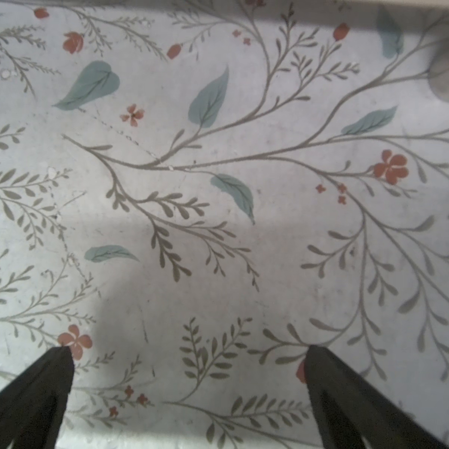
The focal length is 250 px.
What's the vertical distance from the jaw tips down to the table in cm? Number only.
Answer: 1.7
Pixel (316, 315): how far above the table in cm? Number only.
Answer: 0.0
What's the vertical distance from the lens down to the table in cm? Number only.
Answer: 11.8
